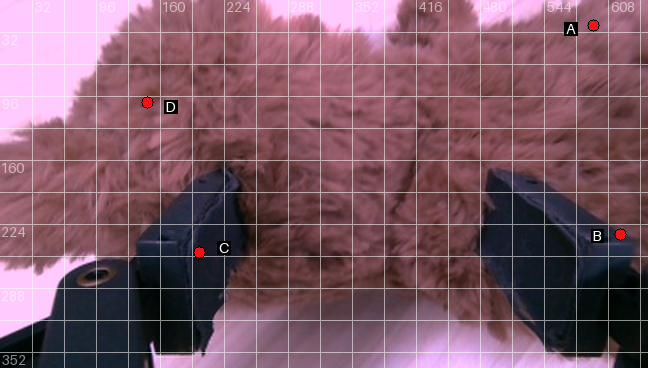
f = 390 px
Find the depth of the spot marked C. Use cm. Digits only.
7.3
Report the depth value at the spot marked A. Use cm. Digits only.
11.3
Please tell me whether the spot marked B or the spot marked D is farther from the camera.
spot marked D
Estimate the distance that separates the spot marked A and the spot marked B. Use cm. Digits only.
7.7
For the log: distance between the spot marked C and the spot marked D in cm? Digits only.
5.3
